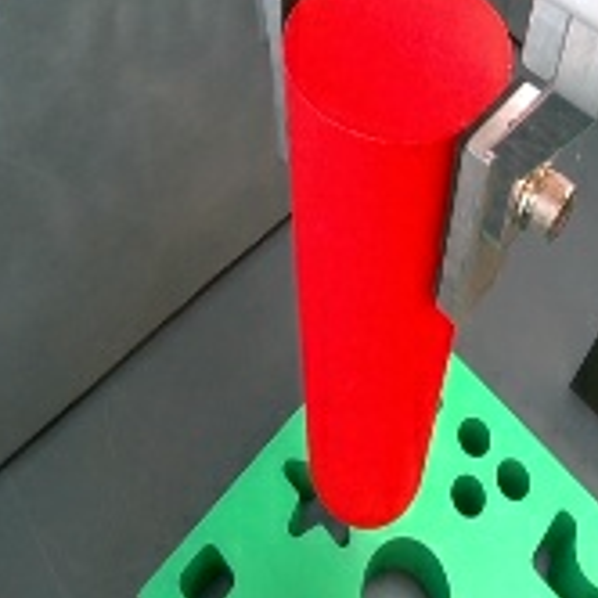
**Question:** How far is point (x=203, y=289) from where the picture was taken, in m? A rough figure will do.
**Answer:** about 0.48 m

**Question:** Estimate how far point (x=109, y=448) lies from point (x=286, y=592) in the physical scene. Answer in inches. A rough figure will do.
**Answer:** about 7 in

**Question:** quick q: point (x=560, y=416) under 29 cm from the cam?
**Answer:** no

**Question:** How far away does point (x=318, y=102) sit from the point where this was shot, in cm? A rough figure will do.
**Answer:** about 12 cm

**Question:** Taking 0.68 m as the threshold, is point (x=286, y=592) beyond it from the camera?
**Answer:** no

